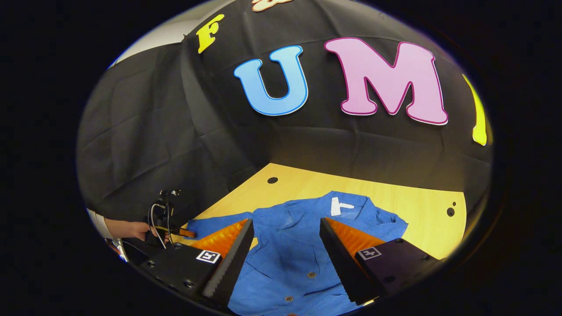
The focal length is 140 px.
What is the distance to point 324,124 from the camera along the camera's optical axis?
1.564 feet

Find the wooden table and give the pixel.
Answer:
(417,206)

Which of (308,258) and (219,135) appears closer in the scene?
(308,258)

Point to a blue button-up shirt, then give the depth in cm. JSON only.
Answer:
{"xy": [285, 259], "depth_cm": 29.5}

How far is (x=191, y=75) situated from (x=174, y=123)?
0.353 m

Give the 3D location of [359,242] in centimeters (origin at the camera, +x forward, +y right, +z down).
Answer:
(7.9, 6.0, 7.1)

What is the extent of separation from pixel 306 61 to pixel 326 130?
0.968 ft

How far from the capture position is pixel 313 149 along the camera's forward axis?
0.587m

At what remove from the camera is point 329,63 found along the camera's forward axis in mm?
312

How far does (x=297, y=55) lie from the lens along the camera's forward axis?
1.114 ft

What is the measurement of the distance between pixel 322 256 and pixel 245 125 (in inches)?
28.68

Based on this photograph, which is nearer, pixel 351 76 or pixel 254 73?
pixel 351 76

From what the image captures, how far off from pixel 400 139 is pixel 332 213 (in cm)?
36.1

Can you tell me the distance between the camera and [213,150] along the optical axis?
809 millimetres

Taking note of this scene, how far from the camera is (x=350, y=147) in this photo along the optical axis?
0.476m

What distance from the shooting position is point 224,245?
0.084 metres

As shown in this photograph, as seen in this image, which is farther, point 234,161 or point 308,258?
point 234,161

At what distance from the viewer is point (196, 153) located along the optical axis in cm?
74.2

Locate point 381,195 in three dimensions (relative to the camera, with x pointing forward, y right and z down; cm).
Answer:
(42.8, 38.5, 14.7)
